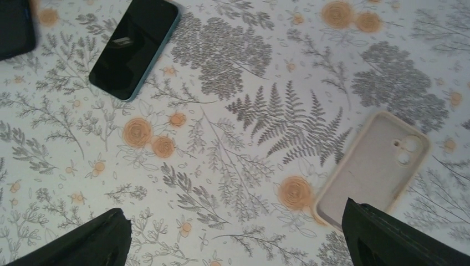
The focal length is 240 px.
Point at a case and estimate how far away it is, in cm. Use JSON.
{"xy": [379, 165], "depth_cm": 28.4}
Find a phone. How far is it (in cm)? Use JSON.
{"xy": [134, 46], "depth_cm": 31.5}
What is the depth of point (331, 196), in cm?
28.3
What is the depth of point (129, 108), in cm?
31.4
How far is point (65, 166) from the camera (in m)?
0.31
